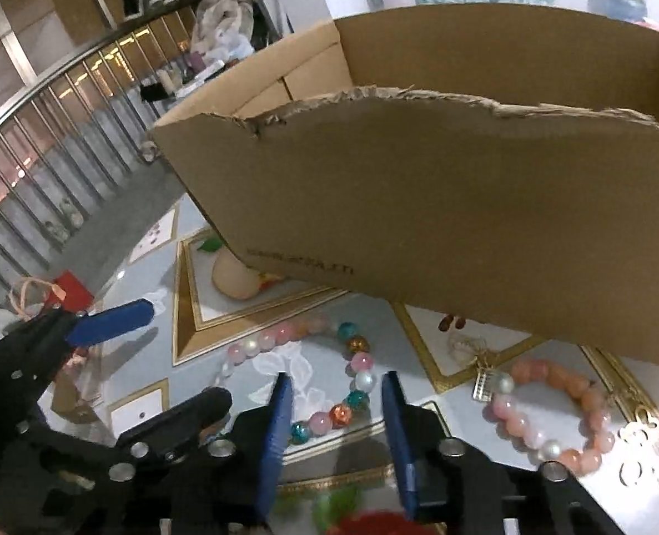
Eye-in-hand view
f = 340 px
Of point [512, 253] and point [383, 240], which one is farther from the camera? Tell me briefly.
point [383, 240]

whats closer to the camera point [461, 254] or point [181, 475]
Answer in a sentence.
Point [181, 475] is closer to the camera.

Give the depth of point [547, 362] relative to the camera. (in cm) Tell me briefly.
11.3 centimeters or so.

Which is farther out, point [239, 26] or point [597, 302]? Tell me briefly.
Probably point [239, 26].

